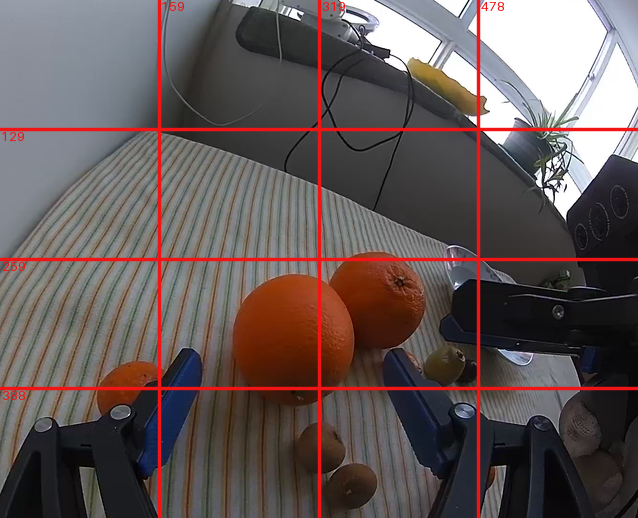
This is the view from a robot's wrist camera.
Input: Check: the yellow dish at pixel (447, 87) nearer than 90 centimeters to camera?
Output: Yep
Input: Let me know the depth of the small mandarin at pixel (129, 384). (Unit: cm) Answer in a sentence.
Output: The small mandarin at pixel (129, 384) sits 9.1 centimeters from the camera.
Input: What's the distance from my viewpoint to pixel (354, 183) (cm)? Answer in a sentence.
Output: The distance between the lens and pixel (354, 183) is 58.7 centimeters.
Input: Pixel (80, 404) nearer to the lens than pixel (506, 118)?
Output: Yep
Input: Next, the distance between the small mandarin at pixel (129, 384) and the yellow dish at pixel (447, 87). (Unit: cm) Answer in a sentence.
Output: The distance from the small mandarin at pixel (129, 384) to the yellow dish at pixel (447, 87) is 66.1 centimeters.
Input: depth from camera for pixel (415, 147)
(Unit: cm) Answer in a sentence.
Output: The distance between the camera and pixel (415, 147) comes out to 53.8 centimeters.
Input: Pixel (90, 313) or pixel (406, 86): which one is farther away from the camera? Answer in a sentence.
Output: Between pixel (90, 313) and pixel (406, 86), the greater distance from the camera belongs to pixel (406, 86).
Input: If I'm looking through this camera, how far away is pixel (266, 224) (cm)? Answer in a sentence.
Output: The estimated depth of pixel (266, 224) from the camera is 26.1 centimeters.
